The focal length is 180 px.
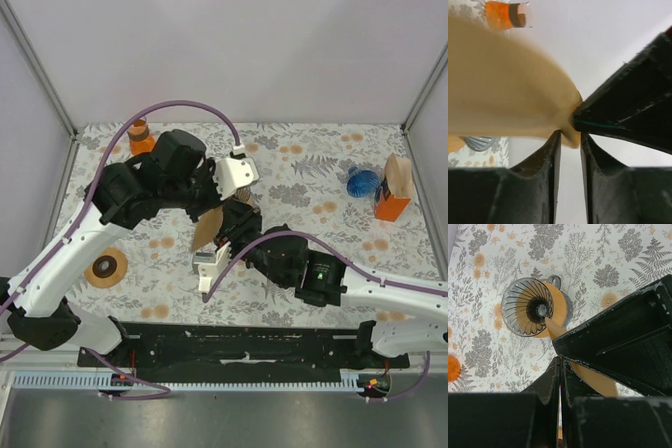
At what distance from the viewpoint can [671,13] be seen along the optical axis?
1.985 feet

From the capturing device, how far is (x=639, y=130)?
0.113 meters

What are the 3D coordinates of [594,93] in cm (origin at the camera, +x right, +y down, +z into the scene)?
(2.2, -1.2, 11.7)

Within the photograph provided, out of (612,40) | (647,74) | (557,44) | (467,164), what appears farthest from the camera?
(557,44)

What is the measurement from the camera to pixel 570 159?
0.716 m

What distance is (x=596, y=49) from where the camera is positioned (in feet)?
2.188

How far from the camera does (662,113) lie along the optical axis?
10.0 cm

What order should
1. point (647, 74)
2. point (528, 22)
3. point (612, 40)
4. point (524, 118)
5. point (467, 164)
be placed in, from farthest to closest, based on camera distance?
point (612, 40) > point (528, 22) > point (467, 164) > point (524, 118) > point (647, 74)

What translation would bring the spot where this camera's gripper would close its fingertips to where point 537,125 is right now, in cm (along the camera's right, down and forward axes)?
(-2.7, -0.7, 0.4)

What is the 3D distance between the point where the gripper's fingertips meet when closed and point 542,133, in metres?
0.027

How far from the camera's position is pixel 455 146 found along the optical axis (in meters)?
0.326

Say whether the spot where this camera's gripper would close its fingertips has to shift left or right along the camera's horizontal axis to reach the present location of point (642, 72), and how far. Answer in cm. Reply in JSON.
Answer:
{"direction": "right", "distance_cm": 3.5}

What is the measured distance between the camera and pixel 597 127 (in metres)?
0.128

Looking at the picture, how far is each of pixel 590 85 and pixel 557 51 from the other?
0.181 metres

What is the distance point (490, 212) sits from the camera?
0.121ft

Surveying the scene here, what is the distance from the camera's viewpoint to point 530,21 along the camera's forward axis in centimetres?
61.4

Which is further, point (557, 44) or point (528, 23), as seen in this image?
point (557, 44)

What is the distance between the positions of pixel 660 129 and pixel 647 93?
0.025 meters

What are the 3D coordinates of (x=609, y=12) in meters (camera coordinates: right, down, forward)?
(0.178, -0.359, 0.648)

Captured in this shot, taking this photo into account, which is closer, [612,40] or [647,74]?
[647,74]

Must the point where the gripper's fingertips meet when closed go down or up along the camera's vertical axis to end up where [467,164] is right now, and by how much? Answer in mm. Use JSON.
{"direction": "down", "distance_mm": 126}

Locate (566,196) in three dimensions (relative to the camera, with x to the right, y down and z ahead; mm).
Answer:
(26, 338, 730)

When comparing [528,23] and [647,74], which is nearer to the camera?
[647,74]

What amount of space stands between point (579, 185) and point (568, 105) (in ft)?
2.146

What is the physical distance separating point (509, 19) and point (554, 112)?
0.535 m

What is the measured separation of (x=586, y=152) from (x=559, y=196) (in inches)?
27.71

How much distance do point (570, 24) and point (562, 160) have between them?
1.701 feet
